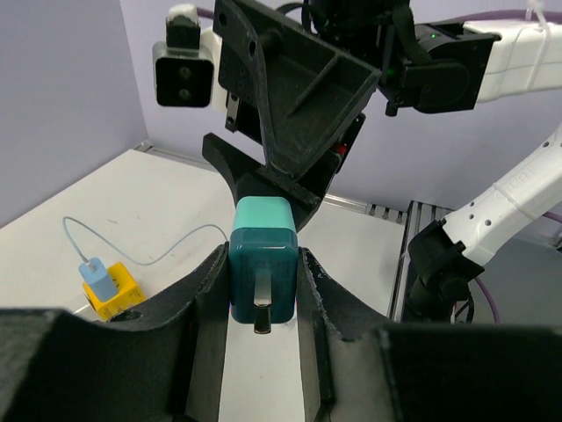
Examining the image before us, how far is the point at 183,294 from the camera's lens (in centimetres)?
9.0

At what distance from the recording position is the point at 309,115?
6.37 inches

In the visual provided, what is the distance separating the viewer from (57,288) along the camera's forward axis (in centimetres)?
53.5

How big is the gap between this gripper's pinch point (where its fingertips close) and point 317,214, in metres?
0.571

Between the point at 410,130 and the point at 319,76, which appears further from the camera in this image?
the point at 410,130

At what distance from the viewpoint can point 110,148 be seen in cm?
82.3

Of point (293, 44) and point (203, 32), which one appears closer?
point (293, 44)

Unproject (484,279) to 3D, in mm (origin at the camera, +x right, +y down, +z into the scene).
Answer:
(360, 116, 600)

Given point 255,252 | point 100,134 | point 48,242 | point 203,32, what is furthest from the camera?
point 100,134

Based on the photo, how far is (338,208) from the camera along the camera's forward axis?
73.4cm

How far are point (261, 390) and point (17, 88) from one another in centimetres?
73.8

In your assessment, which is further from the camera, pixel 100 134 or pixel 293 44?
pixel 100 134

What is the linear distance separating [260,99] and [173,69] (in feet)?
0.372

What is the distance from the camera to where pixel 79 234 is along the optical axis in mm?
631

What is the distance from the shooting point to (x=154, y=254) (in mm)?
603

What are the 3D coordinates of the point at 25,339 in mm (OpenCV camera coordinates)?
(-24, 12, 32)

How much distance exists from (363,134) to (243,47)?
22.30 inches

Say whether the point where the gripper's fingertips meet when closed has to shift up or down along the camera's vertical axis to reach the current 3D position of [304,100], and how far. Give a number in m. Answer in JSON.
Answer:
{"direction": "up", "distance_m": 0.072}

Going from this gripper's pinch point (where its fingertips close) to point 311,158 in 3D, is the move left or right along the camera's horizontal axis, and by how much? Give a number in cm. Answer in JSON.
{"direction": "right", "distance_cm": 1.9}

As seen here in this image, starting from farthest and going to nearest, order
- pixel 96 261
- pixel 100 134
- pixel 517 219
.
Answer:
pixel 100 134
pixel 96 261
pixel 517 219

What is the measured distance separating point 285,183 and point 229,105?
7.2cm

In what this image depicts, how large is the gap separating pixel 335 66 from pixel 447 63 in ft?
0.420

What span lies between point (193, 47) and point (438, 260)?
14.70 inches

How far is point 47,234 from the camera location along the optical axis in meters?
0.626

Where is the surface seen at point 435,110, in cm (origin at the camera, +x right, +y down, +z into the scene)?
(12.5, -8.2, 27.4)

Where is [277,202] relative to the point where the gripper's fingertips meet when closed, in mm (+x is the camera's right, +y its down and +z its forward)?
(5, -22, 7)

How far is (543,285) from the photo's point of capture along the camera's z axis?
595 mm
